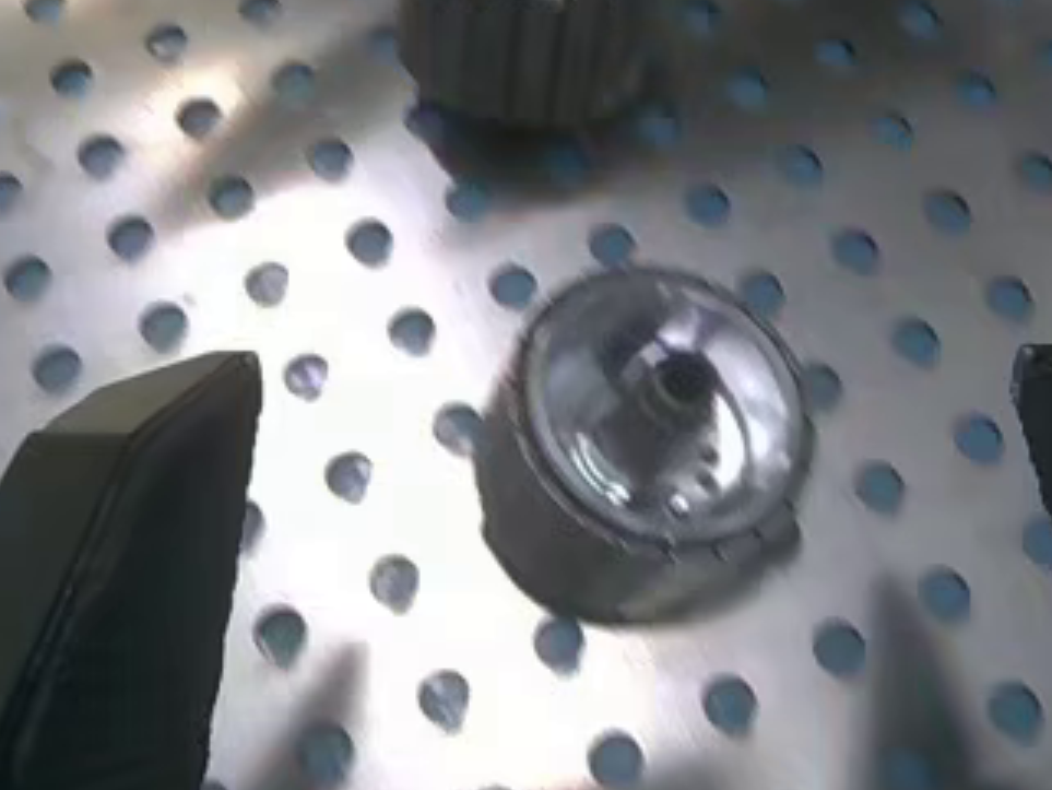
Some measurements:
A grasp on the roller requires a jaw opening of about 1.4 inches.
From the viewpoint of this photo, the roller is 5.5 inches away.
